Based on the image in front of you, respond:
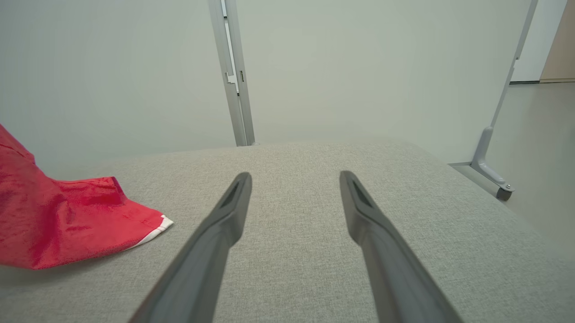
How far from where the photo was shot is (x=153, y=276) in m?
0.227

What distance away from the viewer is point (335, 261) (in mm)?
234

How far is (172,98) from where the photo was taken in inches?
29.52

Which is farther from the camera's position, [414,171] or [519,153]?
[519,153]

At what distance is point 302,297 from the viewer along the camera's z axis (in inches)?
8.11

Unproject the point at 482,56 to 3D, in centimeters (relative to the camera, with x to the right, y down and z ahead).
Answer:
(70.6, -37.8, 75.6)

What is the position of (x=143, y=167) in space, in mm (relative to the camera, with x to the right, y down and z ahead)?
(-288, 13, 443)

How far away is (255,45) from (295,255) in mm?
674

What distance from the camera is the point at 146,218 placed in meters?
0.286

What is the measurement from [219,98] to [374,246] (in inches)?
30.68

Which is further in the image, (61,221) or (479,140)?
(479,140)

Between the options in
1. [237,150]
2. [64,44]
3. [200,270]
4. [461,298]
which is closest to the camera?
[200,270]

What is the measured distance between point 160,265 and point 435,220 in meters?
0.333

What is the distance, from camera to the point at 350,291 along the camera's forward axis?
0.209 m

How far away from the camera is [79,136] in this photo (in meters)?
0.785

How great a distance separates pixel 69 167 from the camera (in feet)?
1.560

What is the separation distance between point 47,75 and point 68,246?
2.658ft

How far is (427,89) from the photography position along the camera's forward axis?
804mm

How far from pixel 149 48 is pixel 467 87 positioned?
3.684ft

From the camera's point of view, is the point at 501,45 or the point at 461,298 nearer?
the point at 461,298

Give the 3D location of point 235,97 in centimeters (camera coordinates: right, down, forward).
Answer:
(-17.7, -22.3, 77.1)

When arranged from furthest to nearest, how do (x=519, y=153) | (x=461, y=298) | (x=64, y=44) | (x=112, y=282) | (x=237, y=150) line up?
1. (x=519, y=153)
2. (x=64, y=44)
3. (x=237, y=150)
4. (x=112, y=282)
5. (x=461, y=298)

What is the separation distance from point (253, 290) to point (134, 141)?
0.825 meters
